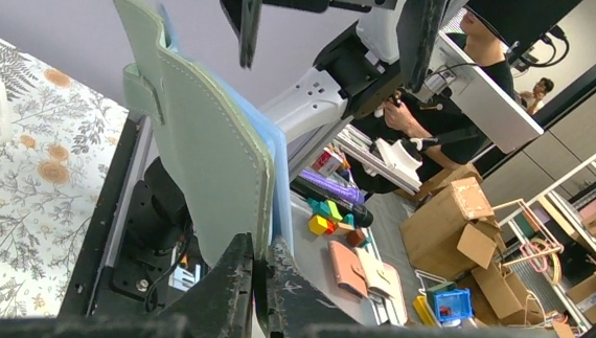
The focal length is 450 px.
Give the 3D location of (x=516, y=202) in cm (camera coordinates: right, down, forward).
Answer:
(198.6, 31.2, 424.7)

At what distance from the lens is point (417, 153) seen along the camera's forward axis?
1516 mm

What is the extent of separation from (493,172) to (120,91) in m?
4.674

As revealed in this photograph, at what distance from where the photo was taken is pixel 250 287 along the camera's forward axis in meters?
0.103

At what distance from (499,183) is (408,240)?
71.75 inches

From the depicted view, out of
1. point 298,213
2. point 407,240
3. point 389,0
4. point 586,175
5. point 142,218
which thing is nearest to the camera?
point 389,0

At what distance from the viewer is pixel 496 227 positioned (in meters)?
3.221

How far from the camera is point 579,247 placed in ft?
12.645

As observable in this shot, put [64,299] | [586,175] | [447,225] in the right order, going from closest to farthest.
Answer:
1. [64,299]
2. [447,225]
3. [586,175]

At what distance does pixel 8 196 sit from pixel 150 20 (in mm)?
420

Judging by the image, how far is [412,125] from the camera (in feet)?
4.810

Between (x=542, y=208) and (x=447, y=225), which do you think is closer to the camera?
(x=447, y=225)

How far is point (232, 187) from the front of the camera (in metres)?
0.145

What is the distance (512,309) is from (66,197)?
3.302 meters

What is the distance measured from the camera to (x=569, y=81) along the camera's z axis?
447.7 cm

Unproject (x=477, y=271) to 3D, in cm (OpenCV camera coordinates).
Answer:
(129.5, 74.8, 332.9)

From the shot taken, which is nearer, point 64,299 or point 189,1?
point 64,299

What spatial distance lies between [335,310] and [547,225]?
15.053ft

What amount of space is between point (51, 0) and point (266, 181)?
0.719 meters

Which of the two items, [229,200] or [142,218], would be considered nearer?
[229,200]

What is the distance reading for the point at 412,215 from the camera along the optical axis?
3.619 m

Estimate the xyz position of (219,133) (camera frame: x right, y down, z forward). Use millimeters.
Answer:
(-26, -11, 145)

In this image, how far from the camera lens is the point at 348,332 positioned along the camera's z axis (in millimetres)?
34
